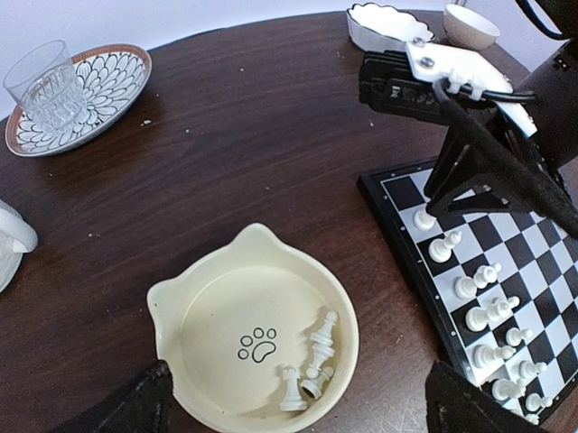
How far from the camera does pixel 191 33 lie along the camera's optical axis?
0.408 meters

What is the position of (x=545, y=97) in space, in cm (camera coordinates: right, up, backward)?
(13.2, 6.8, -11.5)

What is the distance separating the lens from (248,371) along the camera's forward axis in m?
0.188

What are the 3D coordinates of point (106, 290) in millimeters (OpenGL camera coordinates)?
(-157, -53, -212)

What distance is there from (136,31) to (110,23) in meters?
0.046

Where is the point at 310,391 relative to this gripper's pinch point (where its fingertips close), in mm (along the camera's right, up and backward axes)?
(7, -53, -80)

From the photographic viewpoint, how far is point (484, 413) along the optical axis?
0.187ft

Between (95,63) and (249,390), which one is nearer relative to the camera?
(249,390)

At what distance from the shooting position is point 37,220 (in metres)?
0.232

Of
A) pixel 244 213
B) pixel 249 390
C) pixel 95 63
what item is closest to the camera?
pixel 249 390

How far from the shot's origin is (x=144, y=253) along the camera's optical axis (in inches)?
9.06

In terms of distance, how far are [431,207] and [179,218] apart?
20.4cm

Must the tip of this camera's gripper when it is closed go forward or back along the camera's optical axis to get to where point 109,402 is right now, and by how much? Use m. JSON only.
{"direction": "back", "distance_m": 0.032}

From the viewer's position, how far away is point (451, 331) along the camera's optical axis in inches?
8.00

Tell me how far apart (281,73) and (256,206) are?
0.200 meters

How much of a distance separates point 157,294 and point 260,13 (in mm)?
493

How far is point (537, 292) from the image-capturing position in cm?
22.2

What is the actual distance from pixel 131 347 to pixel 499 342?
0.962 feet

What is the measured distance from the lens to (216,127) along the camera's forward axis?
30.0 centimetres

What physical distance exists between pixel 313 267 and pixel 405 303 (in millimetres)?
89

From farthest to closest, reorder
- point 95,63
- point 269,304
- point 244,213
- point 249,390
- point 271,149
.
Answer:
point 95,63
point 271,149
point 244,213
point 269,304
point 249,390

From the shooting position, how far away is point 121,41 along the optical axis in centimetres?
35.5

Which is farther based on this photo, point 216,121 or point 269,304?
point 216,121

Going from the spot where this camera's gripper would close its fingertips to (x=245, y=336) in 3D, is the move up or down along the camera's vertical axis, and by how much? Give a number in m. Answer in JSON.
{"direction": "down", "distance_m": 0.024}

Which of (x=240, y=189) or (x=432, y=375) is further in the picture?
(x=240, y=189)

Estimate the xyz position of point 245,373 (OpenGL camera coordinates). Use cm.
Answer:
(-3.5, -10.0, -18.7)

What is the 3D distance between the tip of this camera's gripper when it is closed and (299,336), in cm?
11.1
